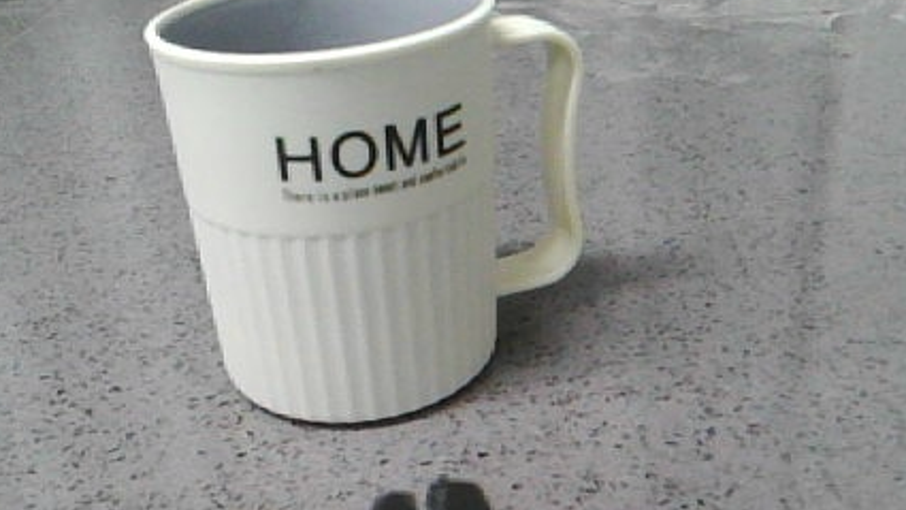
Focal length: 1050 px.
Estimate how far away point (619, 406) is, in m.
0.267
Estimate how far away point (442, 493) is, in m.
0.113
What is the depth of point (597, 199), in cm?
37.9
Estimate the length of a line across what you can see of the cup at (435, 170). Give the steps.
Real size ≈ 10.6 cm
Edges: (192, 230), (573, 137)
Size in the image = sqrt((573 - 192)^2 + (230 - 137)^2) = 392 px
